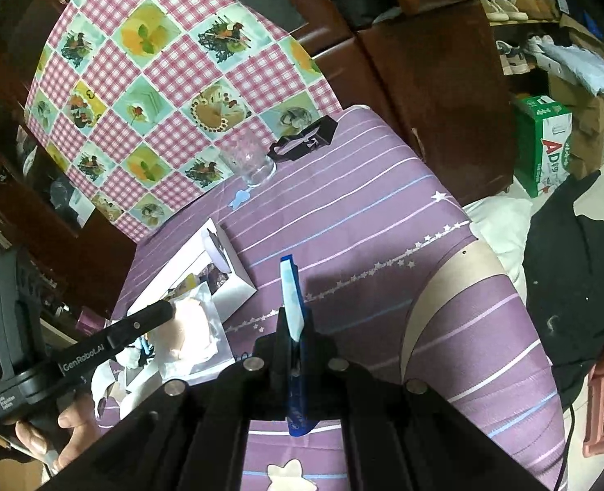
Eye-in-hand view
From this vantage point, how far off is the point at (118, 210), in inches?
25 in
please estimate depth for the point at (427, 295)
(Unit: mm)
187 mm
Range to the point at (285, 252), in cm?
32 cm
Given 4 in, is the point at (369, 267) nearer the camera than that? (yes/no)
no
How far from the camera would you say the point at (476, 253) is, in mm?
180 mm
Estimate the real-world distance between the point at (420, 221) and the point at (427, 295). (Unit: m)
0.08 m
